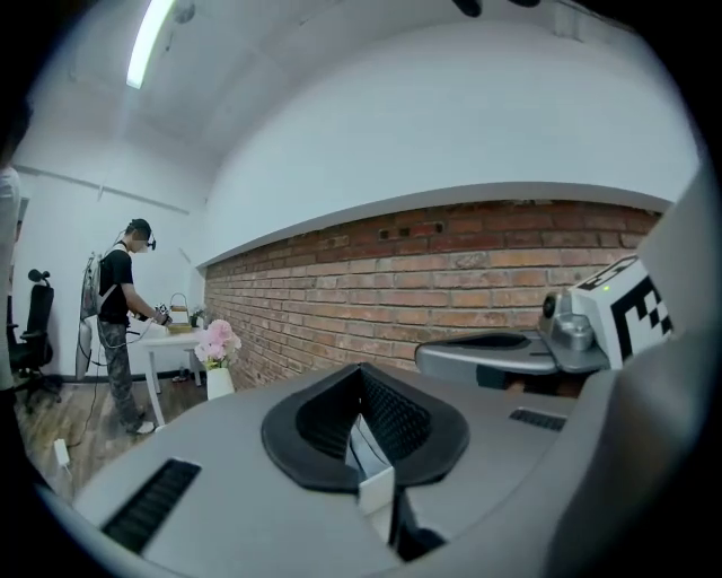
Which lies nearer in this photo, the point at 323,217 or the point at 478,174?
the point at 478,174

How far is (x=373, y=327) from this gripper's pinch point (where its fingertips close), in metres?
0.50

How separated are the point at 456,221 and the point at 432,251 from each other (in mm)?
126

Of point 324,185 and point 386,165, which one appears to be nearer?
point 386,165

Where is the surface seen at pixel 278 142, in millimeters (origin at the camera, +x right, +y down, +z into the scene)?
(-534, -936, 857)

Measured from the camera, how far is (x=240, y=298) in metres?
1.13

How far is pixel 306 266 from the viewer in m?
0.80

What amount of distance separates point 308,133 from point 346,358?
1.11 m

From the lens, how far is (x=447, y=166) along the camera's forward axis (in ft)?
1.24

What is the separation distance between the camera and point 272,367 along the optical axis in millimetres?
869

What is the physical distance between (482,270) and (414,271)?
0.696ft

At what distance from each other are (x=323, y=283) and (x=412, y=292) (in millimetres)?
384

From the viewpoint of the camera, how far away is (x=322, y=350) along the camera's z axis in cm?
70.2

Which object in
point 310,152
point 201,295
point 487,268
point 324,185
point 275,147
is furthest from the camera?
point 201,295

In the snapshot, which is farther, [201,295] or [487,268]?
[201,295]

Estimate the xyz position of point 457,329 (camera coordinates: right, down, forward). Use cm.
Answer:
(29.5, 13.2, 46.4)

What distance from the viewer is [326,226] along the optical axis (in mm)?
680

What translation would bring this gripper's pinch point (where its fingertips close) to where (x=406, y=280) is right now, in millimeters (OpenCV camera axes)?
(150, -70, 448)

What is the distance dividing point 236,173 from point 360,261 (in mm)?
1574

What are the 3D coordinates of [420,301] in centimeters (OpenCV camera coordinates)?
(19.6, 5.4, 52.9)

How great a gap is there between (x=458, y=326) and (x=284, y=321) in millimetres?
789

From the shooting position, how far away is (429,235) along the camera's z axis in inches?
20.97

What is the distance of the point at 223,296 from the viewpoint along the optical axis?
1.33m

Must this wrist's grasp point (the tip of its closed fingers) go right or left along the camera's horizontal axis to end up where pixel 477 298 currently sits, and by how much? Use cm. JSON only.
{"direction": "right", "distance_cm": 34.2}

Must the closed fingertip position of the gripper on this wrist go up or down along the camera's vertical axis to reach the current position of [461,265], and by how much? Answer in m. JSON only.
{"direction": "up", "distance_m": 0.114}

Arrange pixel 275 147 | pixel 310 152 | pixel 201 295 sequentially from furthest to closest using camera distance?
pixel 201 295 → pixel 275 147 → pixel 310 152

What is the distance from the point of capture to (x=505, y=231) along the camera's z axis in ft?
1.35
